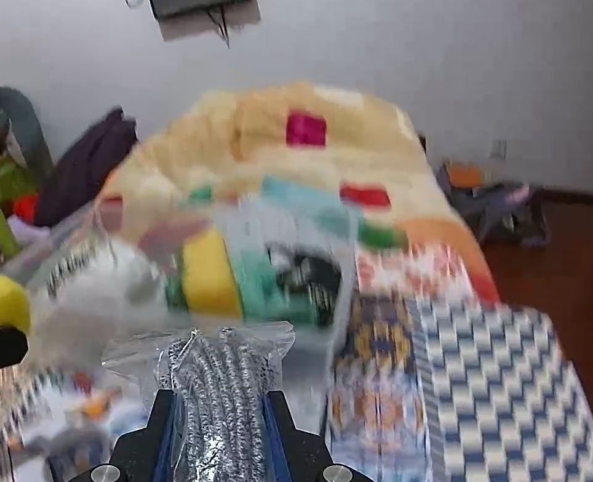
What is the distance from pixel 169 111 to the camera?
156.5 cm

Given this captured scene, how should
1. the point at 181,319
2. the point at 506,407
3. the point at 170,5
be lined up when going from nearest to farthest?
the point at 181,319 → the point at 506,407 → the point at 170,5

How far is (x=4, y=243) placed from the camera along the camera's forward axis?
36.17 inches

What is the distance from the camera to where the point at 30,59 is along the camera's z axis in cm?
135.4

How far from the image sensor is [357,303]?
306 millimetres

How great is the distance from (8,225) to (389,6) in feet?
5.264

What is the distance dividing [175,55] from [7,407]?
1.562 meters

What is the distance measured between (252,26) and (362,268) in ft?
4.513

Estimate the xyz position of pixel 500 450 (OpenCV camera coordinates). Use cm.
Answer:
(13.0, 11.4, 18.0)

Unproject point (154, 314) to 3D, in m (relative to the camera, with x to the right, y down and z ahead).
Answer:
(-0.072, 0.037, 0.182)

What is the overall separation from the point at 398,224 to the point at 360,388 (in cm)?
33.7

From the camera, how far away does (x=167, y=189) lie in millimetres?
755

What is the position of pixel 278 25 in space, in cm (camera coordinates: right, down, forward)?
(-2.6, -88.0, 137.5)

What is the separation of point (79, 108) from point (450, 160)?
1.725 meters

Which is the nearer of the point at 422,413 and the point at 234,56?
the point at 422,413

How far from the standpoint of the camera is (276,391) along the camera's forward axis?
0.359 ft

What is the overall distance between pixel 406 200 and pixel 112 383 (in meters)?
0.520

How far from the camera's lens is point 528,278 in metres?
1.204

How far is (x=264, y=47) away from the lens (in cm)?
142.7

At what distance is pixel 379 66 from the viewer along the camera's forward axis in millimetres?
1454

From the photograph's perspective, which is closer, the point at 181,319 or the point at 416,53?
the point at 181,319

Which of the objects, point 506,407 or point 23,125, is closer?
point 506,407

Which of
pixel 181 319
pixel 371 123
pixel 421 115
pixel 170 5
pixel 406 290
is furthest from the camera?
pixel 421 115
